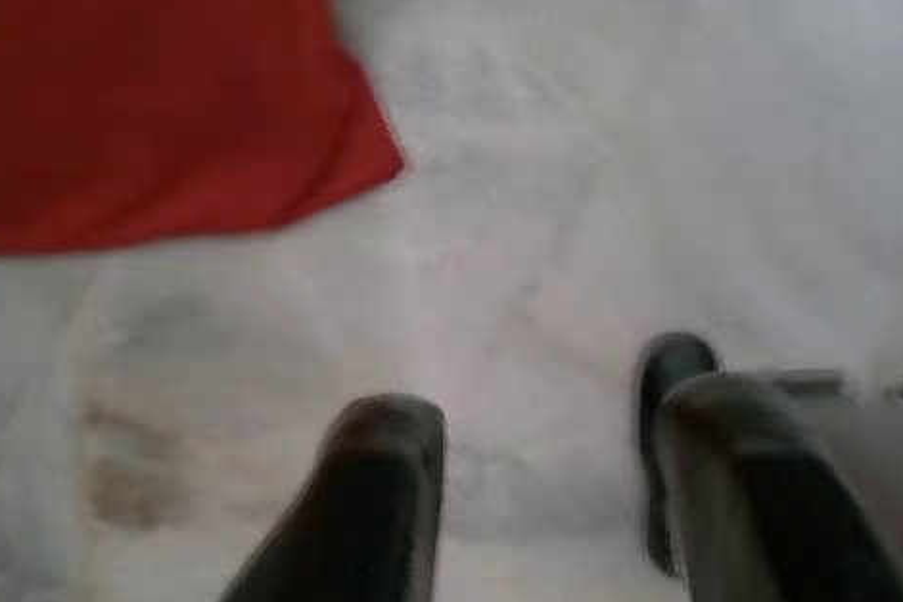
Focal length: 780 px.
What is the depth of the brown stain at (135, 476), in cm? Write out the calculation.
Physical size: about 9.7 cm
Edge pixels: (132, 416), (138, 531)
Size in pixels = sqrt((138 - 132)^2 + (531 - 416)^2) = 115 px
Distance from the camera = focal length * physical size / size in pixels = 780 * 9.7 / 115 = 65.8 cm
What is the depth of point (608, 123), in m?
0.607
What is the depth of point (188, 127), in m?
0.518
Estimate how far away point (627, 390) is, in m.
0.627
